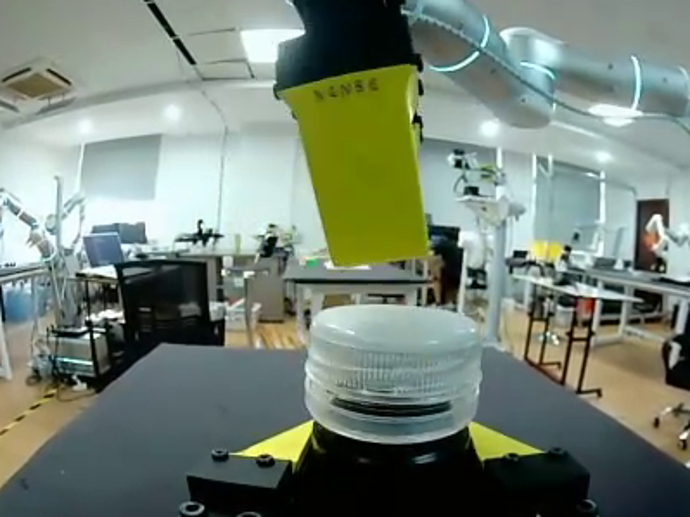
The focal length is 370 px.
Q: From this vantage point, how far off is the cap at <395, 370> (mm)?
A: 72 millimetres
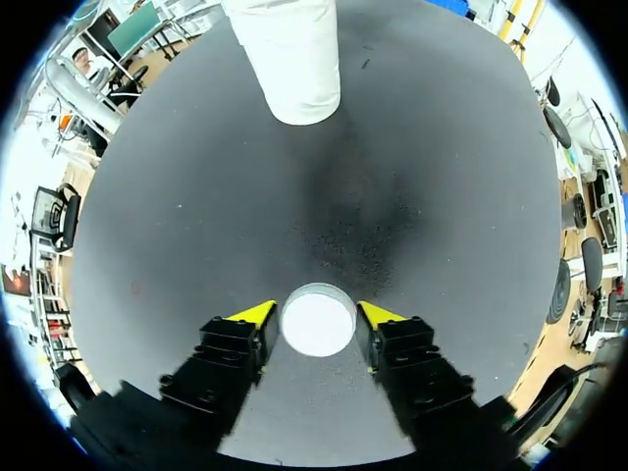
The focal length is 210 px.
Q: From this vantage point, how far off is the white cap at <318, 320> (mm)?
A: 93 millimetres
